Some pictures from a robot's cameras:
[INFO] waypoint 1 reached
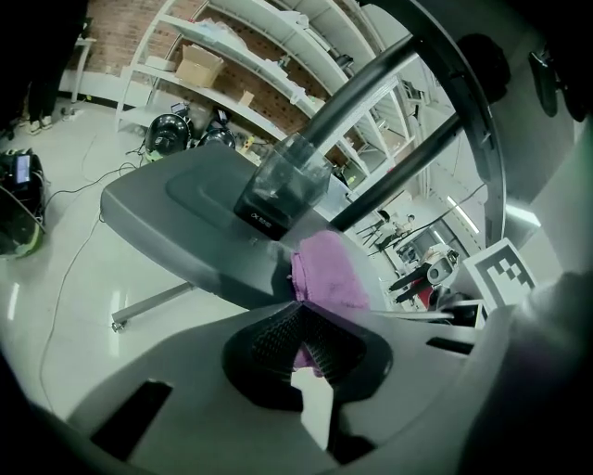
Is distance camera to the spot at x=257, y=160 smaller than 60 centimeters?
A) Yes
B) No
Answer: B
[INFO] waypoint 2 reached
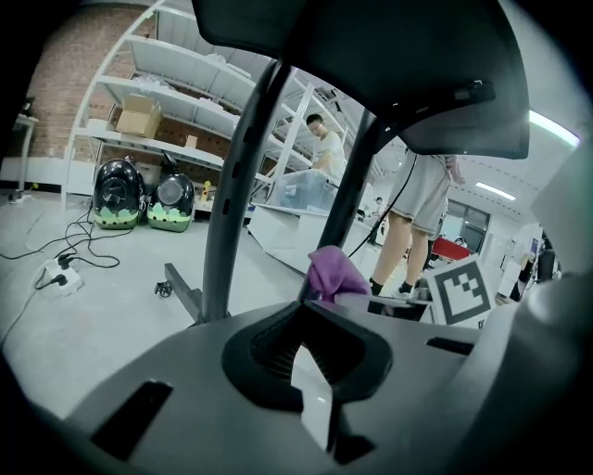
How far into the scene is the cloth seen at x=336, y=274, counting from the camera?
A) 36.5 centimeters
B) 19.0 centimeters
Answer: B
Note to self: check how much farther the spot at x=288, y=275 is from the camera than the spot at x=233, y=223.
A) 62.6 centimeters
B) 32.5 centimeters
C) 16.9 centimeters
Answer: A
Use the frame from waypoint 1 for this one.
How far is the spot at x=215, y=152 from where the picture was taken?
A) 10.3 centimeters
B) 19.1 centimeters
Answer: B
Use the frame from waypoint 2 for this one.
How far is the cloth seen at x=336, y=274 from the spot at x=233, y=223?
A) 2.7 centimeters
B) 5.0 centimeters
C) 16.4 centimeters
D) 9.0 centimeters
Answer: C
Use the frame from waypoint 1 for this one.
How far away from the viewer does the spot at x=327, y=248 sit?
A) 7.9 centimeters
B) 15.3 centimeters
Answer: B
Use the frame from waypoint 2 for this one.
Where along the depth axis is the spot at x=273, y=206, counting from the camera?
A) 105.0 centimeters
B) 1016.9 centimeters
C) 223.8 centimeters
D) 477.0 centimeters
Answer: A
